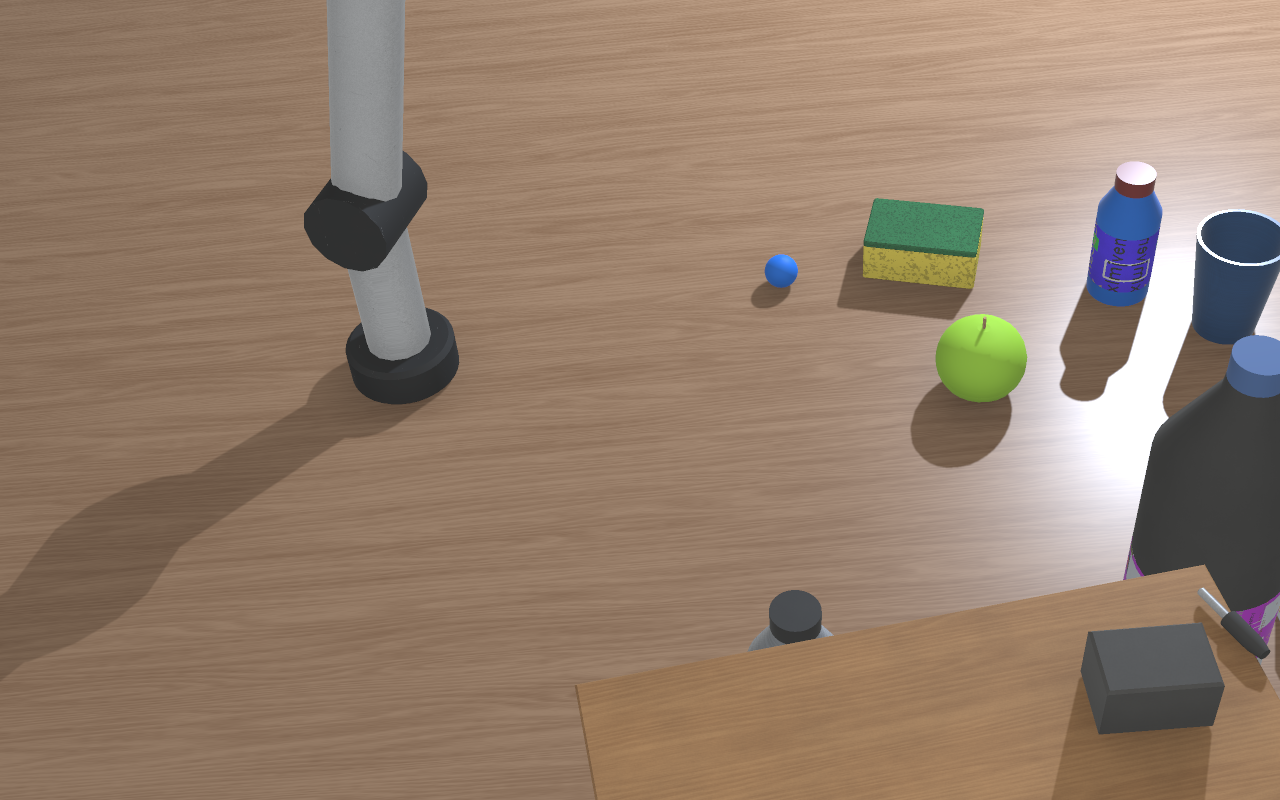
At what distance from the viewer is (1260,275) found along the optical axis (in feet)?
4.002

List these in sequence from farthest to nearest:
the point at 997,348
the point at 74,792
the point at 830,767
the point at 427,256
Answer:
1. the point at 427,256
2. the point at 997,348
3. the point at 74,792
4. the point at 830,767

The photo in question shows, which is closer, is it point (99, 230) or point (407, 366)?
point (407, 366)

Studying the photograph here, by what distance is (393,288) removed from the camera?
4.070 feet

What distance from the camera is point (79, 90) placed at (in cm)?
166.9

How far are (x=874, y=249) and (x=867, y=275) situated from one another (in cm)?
2.9

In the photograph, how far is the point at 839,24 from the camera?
5.410ft

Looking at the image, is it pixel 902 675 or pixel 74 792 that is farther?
pixel 74 792

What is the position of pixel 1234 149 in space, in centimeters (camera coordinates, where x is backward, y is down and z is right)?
(-145.6, -22.4, 53.1)

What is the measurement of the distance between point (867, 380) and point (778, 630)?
40.0 centimetres

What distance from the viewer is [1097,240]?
1.296 metres

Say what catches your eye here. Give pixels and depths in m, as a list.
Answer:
- sponge [923,243]: 1.334 m
- bottle [1125,237]: 1.272 m

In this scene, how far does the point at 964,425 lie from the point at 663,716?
59.8cm

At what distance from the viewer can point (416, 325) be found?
1.277 metres

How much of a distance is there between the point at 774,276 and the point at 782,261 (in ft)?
0.046

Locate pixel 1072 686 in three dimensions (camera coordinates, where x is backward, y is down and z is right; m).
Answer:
(-0.699, 0.123, 0.186)

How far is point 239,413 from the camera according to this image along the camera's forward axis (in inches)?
51.60

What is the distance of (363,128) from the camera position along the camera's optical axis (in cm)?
112.6
